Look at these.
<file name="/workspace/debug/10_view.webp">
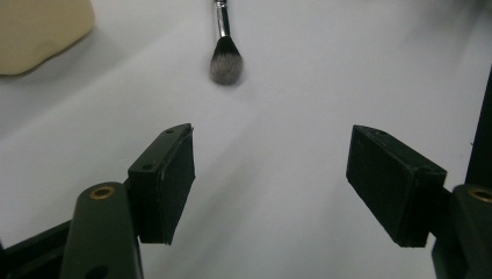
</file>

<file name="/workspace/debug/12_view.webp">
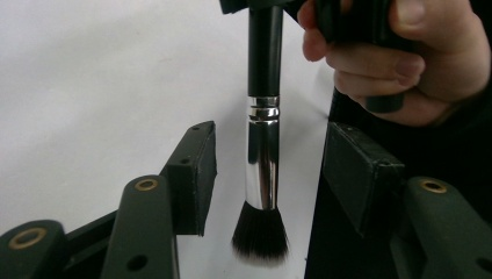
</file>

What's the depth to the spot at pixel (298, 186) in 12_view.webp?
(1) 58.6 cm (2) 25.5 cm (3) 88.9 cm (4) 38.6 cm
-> (2) 25.5 cm
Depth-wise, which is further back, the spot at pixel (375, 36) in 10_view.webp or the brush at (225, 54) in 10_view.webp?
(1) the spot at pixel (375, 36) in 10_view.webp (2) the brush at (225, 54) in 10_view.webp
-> (1) the spot at pixel (375, 36) in 10_view.webp
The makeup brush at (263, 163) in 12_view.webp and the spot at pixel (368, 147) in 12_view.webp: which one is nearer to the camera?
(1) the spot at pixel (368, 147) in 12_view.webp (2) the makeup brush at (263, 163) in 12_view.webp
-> (1) the spot at pixel (368, 147) in 12_view.webp
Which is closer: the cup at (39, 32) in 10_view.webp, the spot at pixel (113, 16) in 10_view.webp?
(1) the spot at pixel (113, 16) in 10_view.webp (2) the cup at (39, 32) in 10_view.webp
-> (2) the cup at (39, 32) in 10_view.webp
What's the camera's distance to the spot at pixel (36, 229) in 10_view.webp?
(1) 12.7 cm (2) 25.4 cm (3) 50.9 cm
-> (1) 12.7 cm
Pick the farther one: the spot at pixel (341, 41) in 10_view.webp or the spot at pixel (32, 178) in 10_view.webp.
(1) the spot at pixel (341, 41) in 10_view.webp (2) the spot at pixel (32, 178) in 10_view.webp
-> (1) the spot at pixel (341, 41) in 10_view.webp
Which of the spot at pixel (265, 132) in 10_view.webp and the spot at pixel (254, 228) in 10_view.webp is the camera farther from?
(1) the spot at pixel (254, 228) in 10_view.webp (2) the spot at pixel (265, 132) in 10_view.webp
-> (2) the spot at pixel (265, 132) in 10_view.webp
